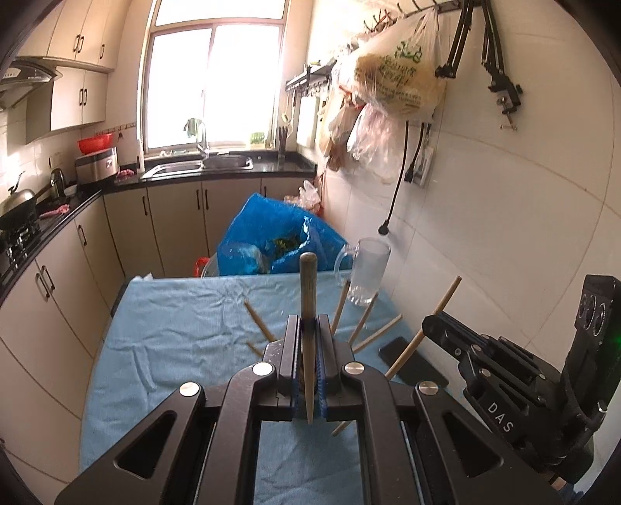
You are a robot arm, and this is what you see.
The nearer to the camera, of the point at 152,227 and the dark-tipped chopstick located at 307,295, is the dark-tipped chopstick located at 307,295.
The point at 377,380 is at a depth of 72 mm.
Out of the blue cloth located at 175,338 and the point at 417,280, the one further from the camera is the point at 417,280.
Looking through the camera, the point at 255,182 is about 1382 mm away.
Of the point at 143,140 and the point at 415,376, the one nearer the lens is the point at 415,376.
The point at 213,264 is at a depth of 906 mm.
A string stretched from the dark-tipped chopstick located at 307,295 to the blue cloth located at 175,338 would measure 441 mm.
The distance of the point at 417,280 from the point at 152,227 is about 1528 mm.
